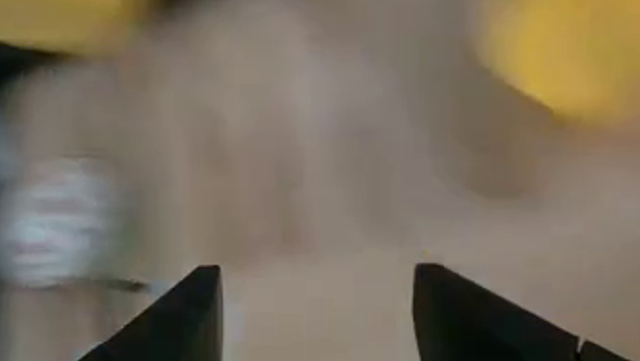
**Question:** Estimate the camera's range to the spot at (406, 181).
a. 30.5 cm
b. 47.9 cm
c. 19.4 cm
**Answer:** b.

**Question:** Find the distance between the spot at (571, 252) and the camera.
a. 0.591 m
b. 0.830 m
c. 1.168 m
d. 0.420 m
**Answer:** d.

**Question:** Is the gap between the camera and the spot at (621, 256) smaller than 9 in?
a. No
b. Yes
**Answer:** a.

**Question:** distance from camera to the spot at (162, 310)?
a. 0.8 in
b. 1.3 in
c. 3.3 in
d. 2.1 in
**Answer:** c.

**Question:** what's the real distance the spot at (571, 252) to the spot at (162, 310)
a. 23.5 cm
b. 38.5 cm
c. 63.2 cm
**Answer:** b.

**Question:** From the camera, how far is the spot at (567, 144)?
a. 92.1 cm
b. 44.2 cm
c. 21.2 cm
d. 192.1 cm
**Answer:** b.

